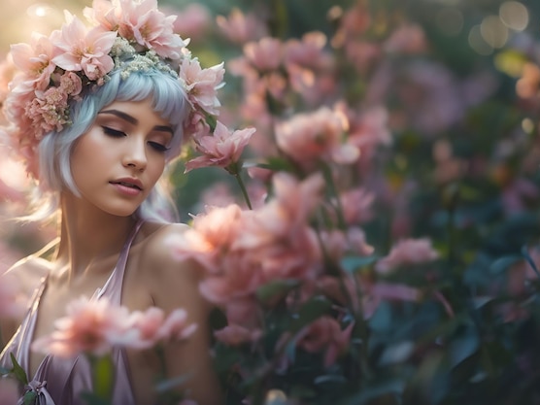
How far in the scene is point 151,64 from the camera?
1.11 meters

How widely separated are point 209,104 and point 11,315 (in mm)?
529

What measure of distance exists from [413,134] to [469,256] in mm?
324

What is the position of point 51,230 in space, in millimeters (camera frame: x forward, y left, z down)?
(1622, 486, 63)

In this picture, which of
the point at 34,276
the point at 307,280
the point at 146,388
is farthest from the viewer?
the point at 34,276

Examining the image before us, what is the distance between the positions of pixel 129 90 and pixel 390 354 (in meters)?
0.54

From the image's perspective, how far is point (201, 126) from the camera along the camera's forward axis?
1.15m

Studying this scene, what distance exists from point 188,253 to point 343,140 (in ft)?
0.69

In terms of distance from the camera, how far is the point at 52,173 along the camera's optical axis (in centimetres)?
113

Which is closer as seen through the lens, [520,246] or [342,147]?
[342,147]

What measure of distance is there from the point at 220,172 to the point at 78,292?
855mm

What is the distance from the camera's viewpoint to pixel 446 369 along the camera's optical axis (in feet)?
2.53

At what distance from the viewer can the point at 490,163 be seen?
1414mm

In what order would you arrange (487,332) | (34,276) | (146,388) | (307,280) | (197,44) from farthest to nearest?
1. (197,44)
2. (34,276)
3. (146,388)
4. (487,332)
5. (307,280)

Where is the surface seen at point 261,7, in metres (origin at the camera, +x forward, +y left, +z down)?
(1.75, 0.02, -0.47)

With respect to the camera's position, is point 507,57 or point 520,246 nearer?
point 520,246

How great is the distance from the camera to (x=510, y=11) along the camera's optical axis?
6.26 feet

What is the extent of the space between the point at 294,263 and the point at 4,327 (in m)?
0.85

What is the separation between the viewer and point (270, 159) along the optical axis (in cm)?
93

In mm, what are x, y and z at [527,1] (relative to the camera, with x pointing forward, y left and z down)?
(1841, -659, -514)

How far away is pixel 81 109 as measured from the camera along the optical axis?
1.08 metres

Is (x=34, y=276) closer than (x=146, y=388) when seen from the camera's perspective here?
No

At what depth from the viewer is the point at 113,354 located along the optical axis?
108 cm
